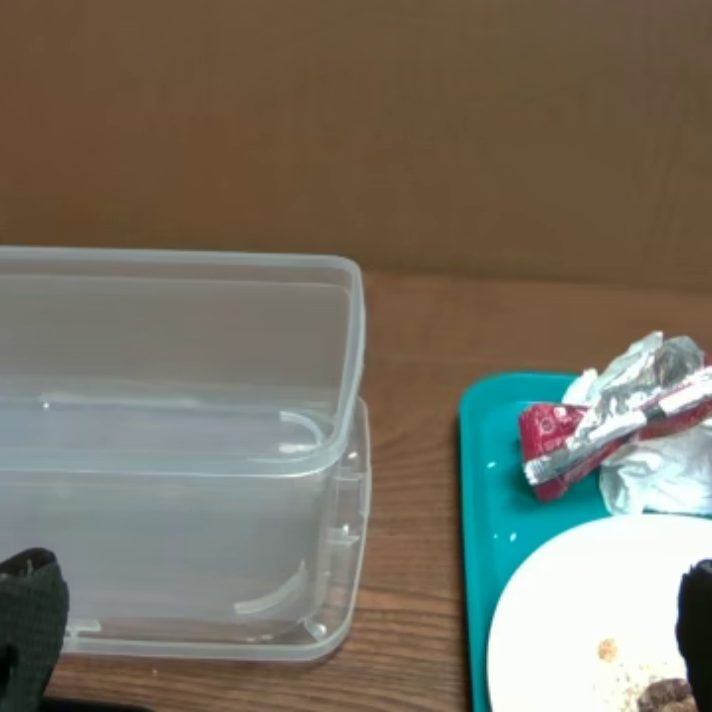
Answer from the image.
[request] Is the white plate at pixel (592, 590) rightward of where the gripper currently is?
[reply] Yes
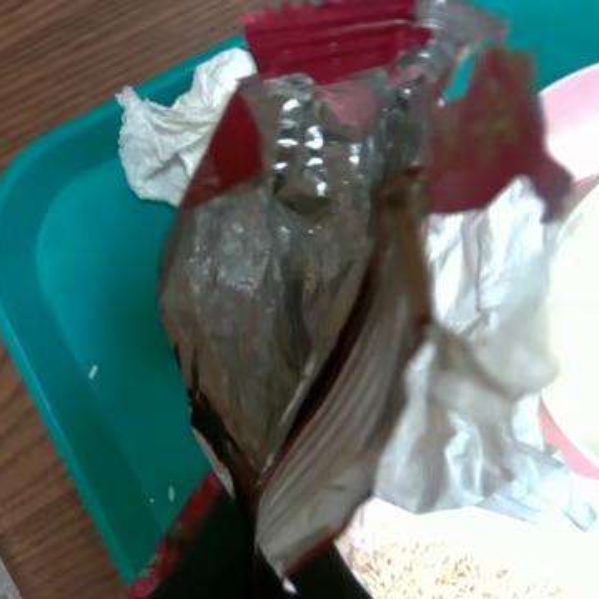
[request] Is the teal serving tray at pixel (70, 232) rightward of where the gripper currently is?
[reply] No
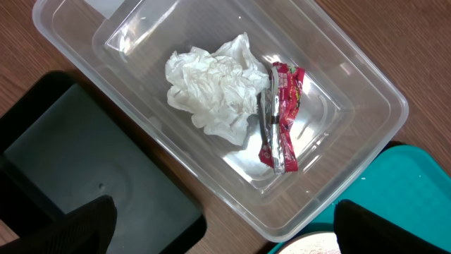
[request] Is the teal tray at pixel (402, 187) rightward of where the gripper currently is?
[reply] Yes
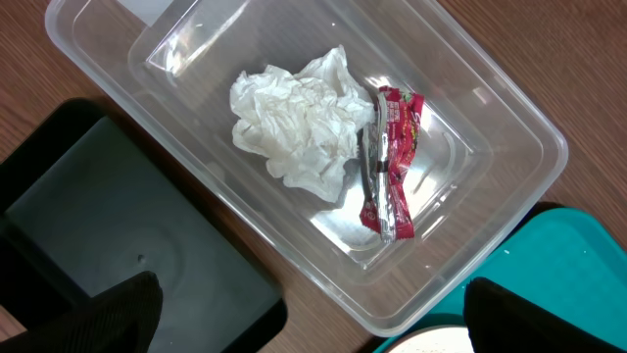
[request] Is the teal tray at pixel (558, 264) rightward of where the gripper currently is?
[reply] Yes
